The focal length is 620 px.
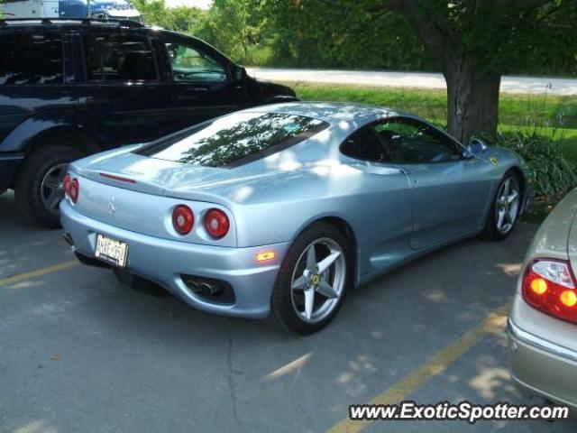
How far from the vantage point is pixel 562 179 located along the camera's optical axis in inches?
305

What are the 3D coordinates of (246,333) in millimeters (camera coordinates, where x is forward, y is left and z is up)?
(3947, 266, -741)

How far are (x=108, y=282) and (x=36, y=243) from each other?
1.38 metres

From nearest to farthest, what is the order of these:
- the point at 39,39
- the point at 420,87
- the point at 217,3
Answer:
the point at 39,39 < the point at 217,3 < the point at 420,87

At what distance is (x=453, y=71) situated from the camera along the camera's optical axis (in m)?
7.92

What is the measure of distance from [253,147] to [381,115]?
3.74 ft

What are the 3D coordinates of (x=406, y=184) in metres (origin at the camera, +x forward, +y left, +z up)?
(4.45, -0.84, 0.23)

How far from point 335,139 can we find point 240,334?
1.45m

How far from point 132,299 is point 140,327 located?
0.48 metres

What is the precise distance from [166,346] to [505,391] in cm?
194

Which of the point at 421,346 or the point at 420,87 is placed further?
the point at 420,87

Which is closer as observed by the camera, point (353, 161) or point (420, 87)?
point (353, 161)

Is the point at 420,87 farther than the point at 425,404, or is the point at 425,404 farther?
the point at 420,87

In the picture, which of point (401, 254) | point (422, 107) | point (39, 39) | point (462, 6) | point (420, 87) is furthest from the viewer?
point (420, 87)

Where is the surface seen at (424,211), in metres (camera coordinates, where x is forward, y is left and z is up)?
(4.61, -1.00, 0.04)

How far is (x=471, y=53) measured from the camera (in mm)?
7535

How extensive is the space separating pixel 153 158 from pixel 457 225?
2.51m

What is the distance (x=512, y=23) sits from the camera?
23.2 feet

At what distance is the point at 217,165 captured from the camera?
12.9 feet

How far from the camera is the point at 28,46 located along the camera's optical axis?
233 inches

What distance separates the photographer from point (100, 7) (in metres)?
25.9

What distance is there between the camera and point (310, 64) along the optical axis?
30375 mm

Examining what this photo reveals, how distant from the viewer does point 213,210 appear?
3.42 m
